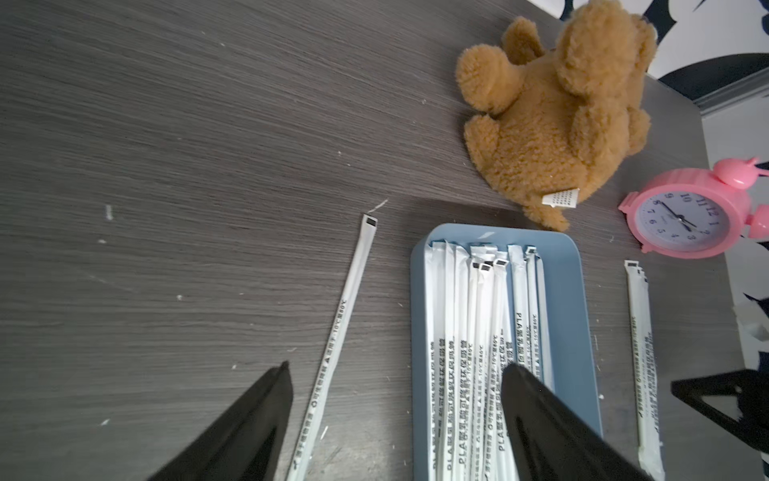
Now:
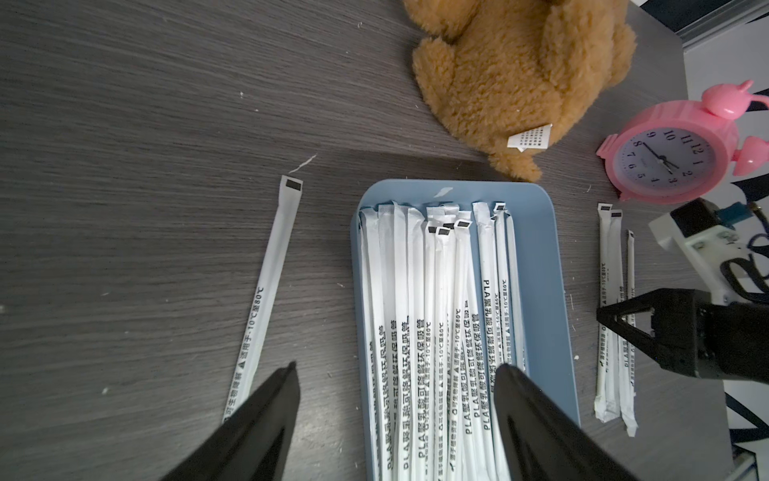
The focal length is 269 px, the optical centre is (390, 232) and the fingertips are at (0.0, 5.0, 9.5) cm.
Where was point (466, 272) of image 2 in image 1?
[502, 304]
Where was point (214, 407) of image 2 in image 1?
[304, 392]
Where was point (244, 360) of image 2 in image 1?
[329, 356]
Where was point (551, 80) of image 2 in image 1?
[579, 156]
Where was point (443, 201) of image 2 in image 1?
[484, 242]
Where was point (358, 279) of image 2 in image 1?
[417, 301]
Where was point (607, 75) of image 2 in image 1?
[624, 154]
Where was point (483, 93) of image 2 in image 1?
[522, 161]
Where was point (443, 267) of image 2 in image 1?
[484, 298]
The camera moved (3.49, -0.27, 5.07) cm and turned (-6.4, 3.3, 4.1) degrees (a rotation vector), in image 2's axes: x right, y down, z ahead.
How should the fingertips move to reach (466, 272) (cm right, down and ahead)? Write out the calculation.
Same point in image 1: (502, 304)
Lens distortion: small
Corrected for the turn = (502, 304) rotated by (6.4, -3.3, -4.1) degrees = (486, 264)
Shift in x = 486 - 466 = 20 px
Pixels from centre = 486 - 390 = 96 px
Depth = (focal length * move right - pixels from centre * move ahead) / shift = (269 * 3.49 - 96 * 5.07) / 20 = (938.81 - 486.72) / 20 = 452.09 / 20 = 22.6 cm
Right of the camera: about 6.4 cm
Down from the camera: about 3.1 cm
Offset = (right, down, depth) - fingertips = (6.4, 3.1, 22.6) - (0.0, 5.0, 9.5) = (6.4, -1.9, 13.1) cm
Would the fingertips close on that exact spot? no
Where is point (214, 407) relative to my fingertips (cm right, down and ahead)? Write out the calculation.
Same point in image 1: (304, 392)
Lens distortion: small
Corrected for the turn = (304, 392) rotated by (6.4, -3.3, -4.1) degrees = (302, 362)
Shift in x = 302 - 214 = 88 px
Pixels from centre = 302 - 390 = -88 px
Depth = (focal length * move right - pixels from centre * move ahead) / shift = (269 * 3.49 - (-88) * 5.07) / 88 = (938.81 - (-446.16)) / 88 = 1384.97 / 88 = 15.7 cm
Right of the camera: about -10.3 cm
Down from the camera: about 9.6 cm
Offset = (right, down, depth) - fingertips = (-10.3, 9.6, 15.7) - (0.0, 5.0, 9.5) = (-10.3, 4.6, 6.2) cm
Would the fingertips close on that exact spot? no
